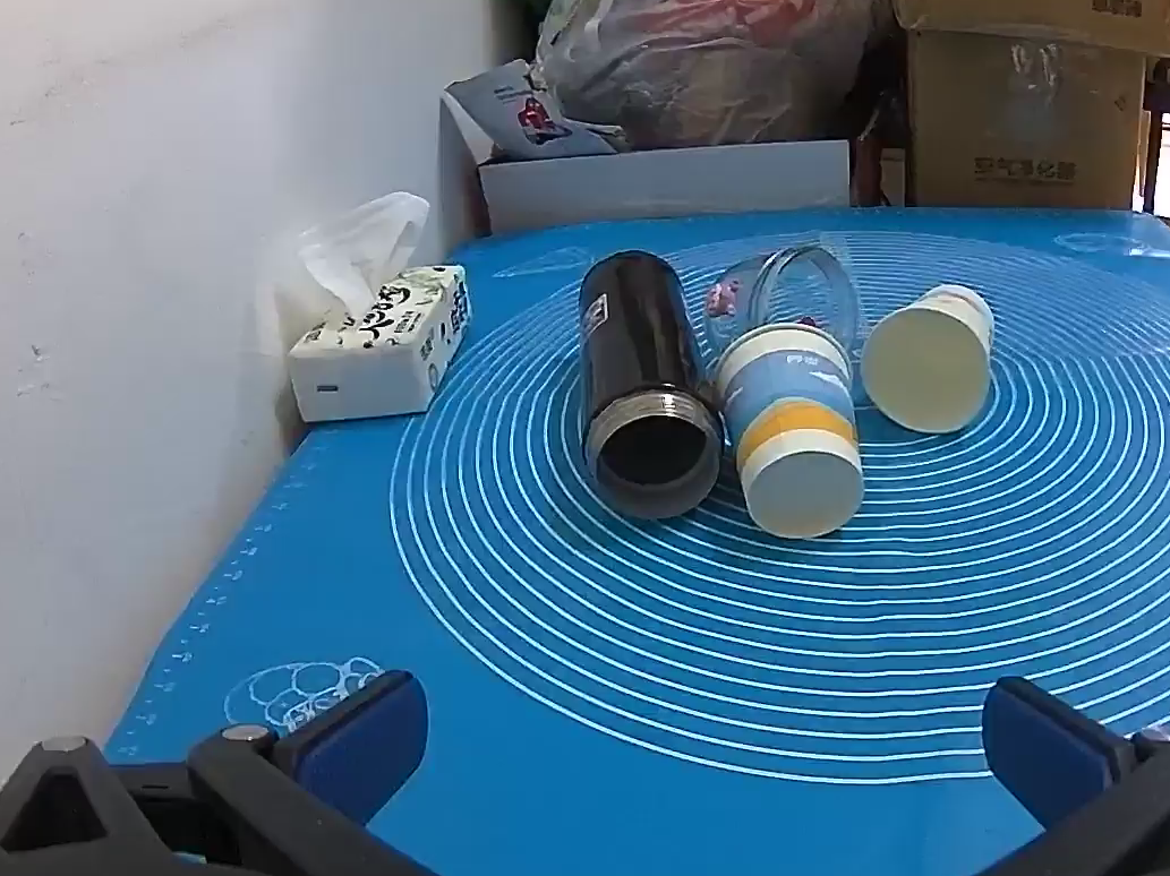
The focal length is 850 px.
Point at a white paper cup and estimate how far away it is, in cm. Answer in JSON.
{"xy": [930, 351], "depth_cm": 42.3}
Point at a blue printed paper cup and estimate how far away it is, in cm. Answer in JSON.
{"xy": [785, 376], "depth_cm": 38.3}
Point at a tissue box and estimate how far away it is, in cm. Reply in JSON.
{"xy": [389, 361], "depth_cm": 48.4}
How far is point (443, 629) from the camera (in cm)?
34.7
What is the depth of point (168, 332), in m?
0.382
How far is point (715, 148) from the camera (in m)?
0.752
